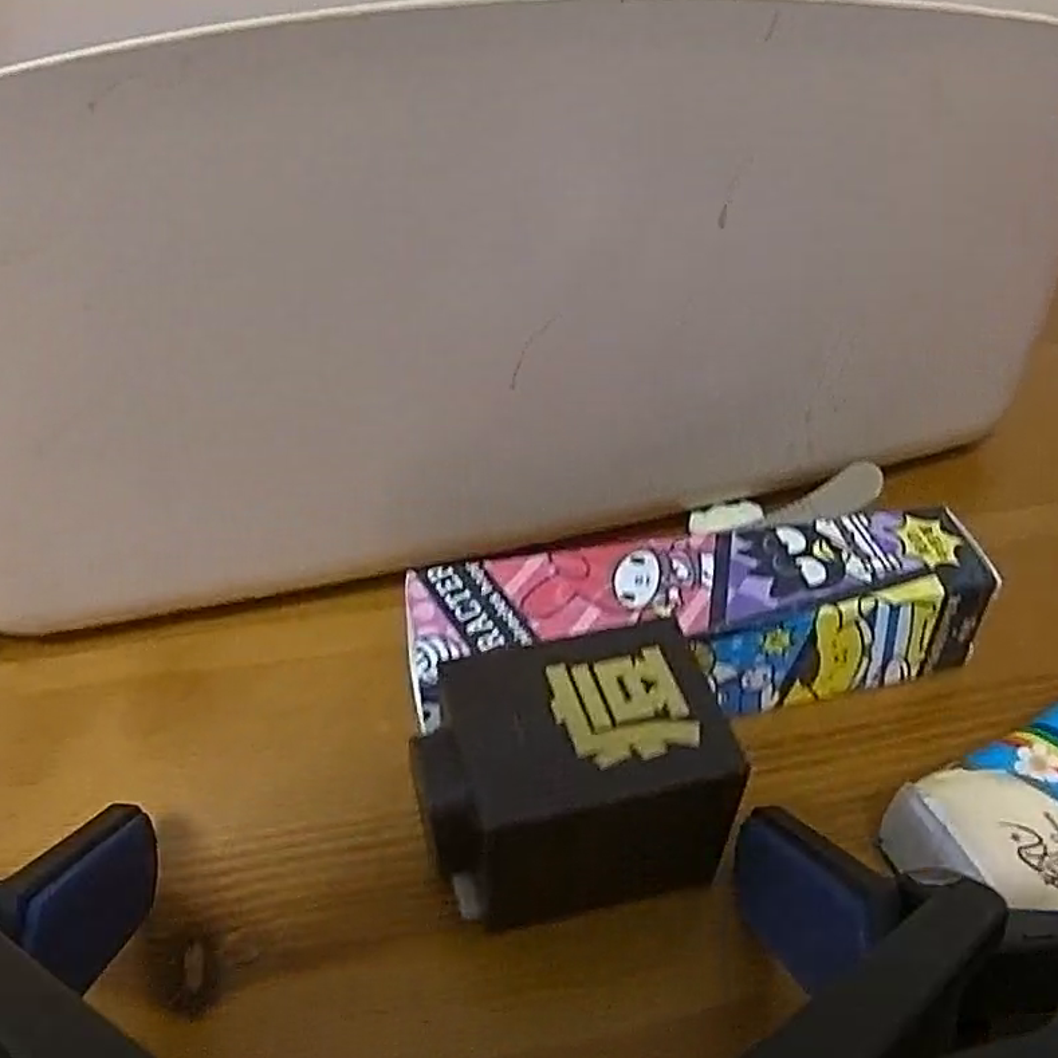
<question>Suppose the cartoon-printed carton at (868, 598) gets nudged to the left in the picture; would it end up more centred?</question>
<answer>yes</answer>
<question>Suppose the beige bin at (295, 247) moved straight down the image without any sideways drift. Would it end up in the right half of the frame?</question>
<answer>no</answer>
